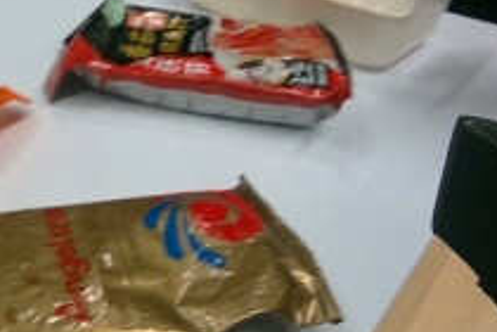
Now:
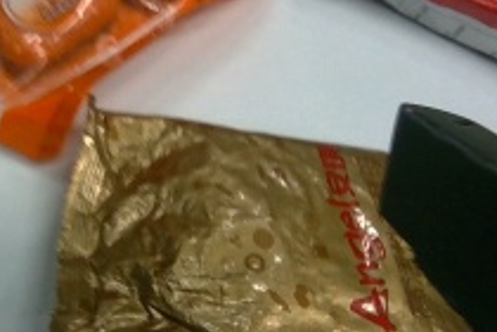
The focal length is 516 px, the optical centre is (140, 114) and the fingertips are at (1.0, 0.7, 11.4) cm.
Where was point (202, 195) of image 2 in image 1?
out of view
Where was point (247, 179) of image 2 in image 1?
out of view
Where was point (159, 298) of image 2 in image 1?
out of view
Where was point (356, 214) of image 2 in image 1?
[69, 248]
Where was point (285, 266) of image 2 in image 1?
out of view
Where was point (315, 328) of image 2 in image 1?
out of view
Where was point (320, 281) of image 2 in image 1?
[28, 301]
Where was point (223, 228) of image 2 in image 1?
out of view
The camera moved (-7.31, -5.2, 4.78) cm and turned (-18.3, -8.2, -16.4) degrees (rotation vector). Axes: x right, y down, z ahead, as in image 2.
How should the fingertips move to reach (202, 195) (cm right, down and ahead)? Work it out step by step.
In image 1: out of view, so can't triangulate
Estimated depth: about 16.4 cm
Right of the camera = (x - centre x) * depth / focal length = (202 - 140) * 16.4 / 516 = 2.0 cm
Down from the camera = (y - centre y) * depth / focal length = (195 - 114) * 16.4 / 516 = 2.6 cm
From the fingertips = (right, down, depth) - fingertips = (2.0, 2.6, 16.4) - (1.0, 0.7, 11.4) = (1.0, 1.9, 5.0) cm
Would the fingertips close on that exact spot? no
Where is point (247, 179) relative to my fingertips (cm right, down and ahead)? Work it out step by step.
In image 1: out of view, so can't triangulate
Estimated depth: about 16.9 cm
Right of the camera = (x - centre x) * depth / focal length = (247 - 140) * 16.9 / 516 = 3.5 cm
Down from the camera = (y - centre y) * depth / focal length = (179 - 114) * 16.9 / 516 = 2.1 cm
From the fingertips = (right, down, depth) - fingertips = (3.5, 2.1, 16.9) - (1.0, 0.7, 11.4) = (2.5, 1.4, 5.5) cm
Would the fingertips close on that exact spot? no
